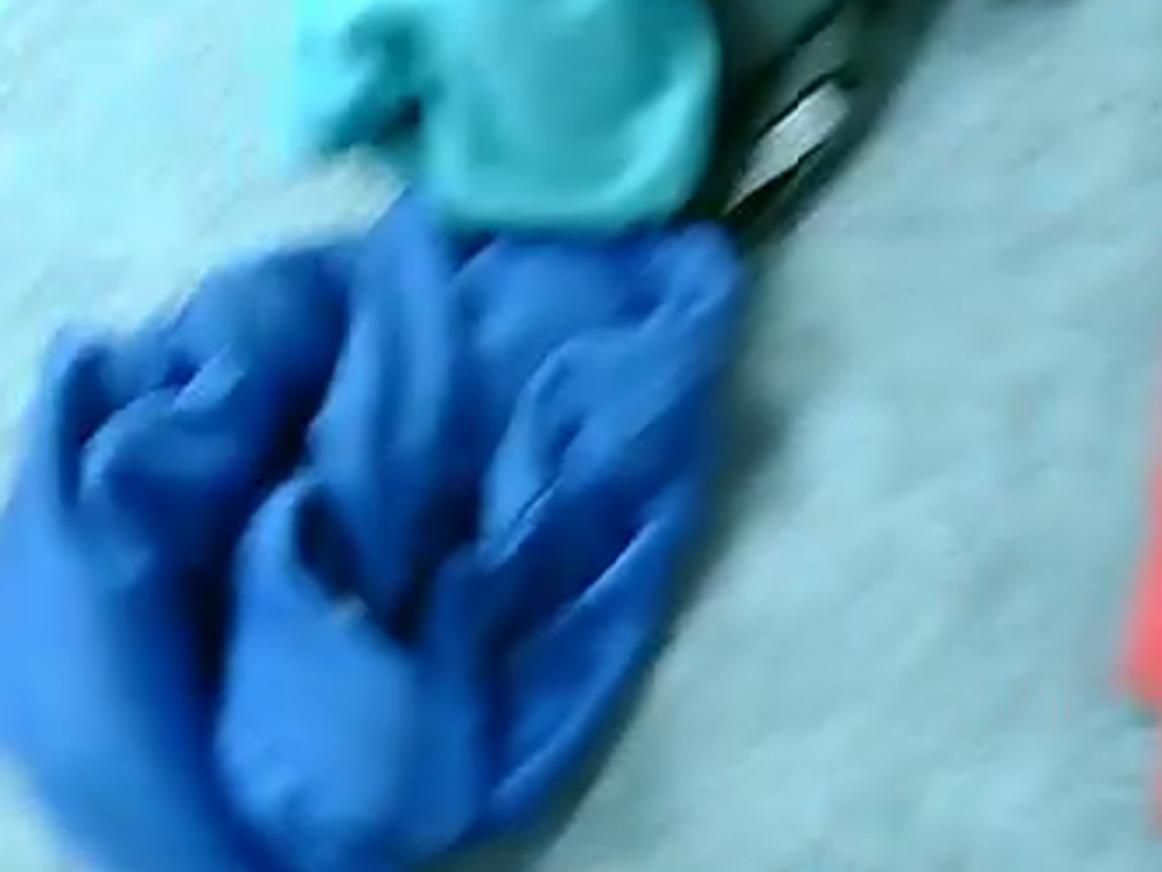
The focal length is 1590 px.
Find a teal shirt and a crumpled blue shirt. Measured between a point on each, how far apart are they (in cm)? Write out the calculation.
Teal shirt: at (530, 40), depth ≈ 31.3 cm
Crumpled blue shirt: at (355, 586), depth ≈ 29.8 cm
Difference in the image plane ≈ 11.3 cm
Depth difference = 31.3 - 29.8 = 1.5 cm
Straight-line distance = √(difference in the image plane² + depth difference²) = √(11.3² + 1.5²) = 11.4 cm
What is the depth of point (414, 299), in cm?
31.5
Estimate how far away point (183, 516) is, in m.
0.296
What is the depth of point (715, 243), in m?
0.325
